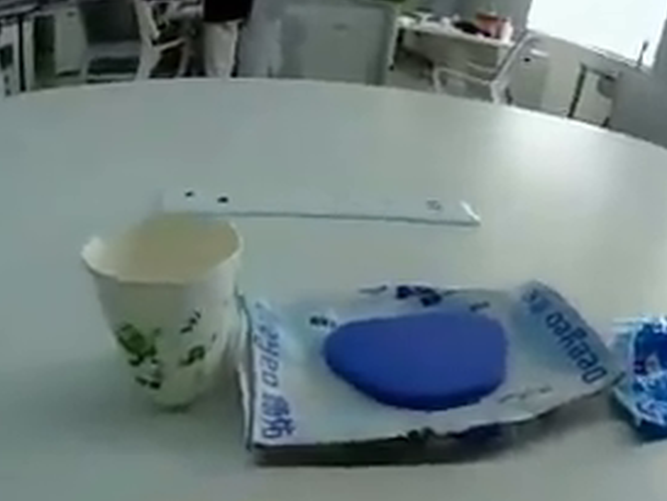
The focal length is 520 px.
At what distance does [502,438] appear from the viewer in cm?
24.6

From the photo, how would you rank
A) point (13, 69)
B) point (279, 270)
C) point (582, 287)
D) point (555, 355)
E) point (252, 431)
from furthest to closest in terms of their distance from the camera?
point (13, 69)
point (582, 287)
point (279, 270)
point (555, 355)
point (252, 431)

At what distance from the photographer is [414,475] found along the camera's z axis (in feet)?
0.73

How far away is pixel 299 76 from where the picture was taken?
157.1 centimetres

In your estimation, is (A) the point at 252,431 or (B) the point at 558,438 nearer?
(A) the point at 252,431

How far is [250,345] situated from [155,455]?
0.07 meters

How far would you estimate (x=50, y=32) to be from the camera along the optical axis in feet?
13.53

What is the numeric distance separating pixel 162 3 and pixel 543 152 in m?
2.93

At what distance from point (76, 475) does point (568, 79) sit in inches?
152.39

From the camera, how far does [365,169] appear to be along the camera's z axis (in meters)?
0.56

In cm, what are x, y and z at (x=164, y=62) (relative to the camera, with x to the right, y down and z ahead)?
(-95.8, -110.4, 271.1)

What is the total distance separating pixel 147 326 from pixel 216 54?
2571 mm

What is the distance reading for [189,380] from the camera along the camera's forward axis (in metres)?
0.24

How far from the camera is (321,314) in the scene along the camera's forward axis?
307mm

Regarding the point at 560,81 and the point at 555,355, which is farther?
the point at 560,81

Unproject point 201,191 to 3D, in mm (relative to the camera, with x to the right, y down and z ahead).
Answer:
(-123, -58, 473)

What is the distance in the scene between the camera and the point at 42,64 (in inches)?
165.55

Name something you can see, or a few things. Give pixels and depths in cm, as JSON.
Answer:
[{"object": "paper cup", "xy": [162, 304], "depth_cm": 20.9}]
